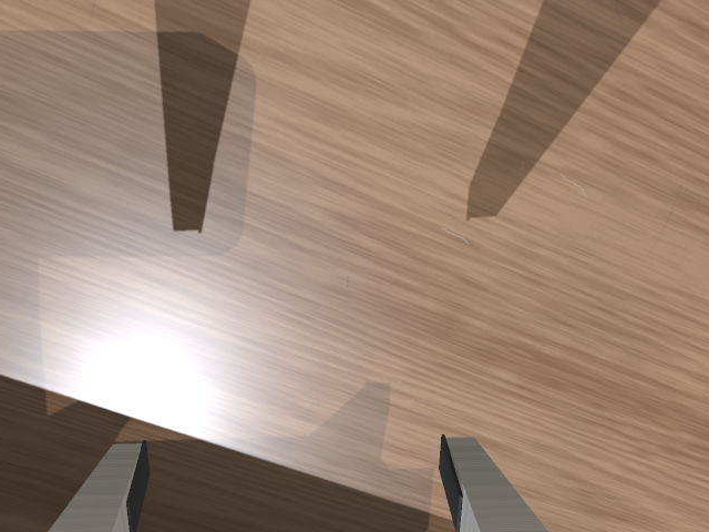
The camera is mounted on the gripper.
1. The tray @ (312,259) is how far from the surface at (294,110)? I need it in m. A rough figure will do. Just the number.
0.03
2. How far is the tray @ (312,259) from where the picture was taken? I need it in m. A rough figure will do. Just the number.
0.17
3. Work out which of the surface at (537,514) and the surface at (441,299) is closer to the camera.
surface at (441,299)
4. How far does the surface at (537,514) sit from the surface at (215,399)? I need it in m. A rough figure will do. Just the number.
0.09
5. The surface at (691,125) from the surface at (441,299), distance? I need it in m. A rough figure will do. Just the number.
0.06
6. The surface at (164,460) from the surface at (236,280), distance? I need it in m. A rough figure will do. Just the number.
0.05
